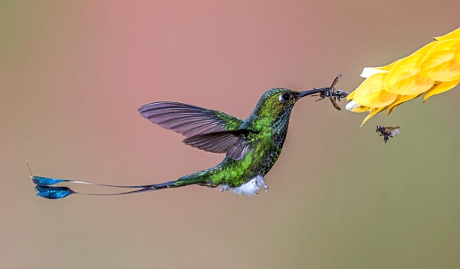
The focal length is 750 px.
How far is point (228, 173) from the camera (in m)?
0.335
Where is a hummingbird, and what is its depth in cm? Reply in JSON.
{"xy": [216, 138], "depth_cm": 29.7}
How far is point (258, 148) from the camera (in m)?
0.316
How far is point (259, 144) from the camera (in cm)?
31.5
